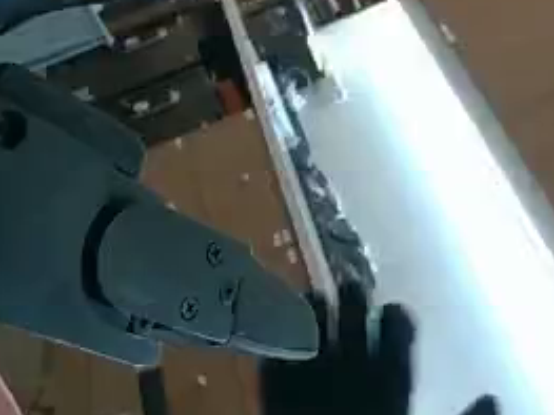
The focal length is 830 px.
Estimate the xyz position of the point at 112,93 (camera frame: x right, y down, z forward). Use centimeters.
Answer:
(-59.7, -42.0, 304.2)

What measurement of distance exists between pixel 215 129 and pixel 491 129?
0.944 m

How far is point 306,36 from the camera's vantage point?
3220 mm

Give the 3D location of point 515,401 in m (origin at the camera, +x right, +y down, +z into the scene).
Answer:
(0.662, 0.533, 2.323)

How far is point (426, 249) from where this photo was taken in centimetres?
266.5

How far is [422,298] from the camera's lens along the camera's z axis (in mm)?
2579

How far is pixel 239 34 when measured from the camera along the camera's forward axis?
120.59 inches

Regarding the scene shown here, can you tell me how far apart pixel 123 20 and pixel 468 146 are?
1458 millimetres

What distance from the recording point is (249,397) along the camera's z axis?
231.3 centimetres

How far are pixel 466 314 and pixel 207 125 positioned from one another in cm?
108.7

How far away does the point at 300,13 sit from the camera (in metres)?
3.250

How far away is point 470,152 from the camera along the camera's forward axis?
9.232 feet

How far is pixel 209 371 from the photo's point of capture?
7.804 feet

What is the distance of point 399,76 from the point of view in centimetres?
309.2

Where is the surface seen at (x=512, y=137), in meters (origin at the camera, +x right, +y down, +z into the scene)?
(0.694, -0.204, 2.384)
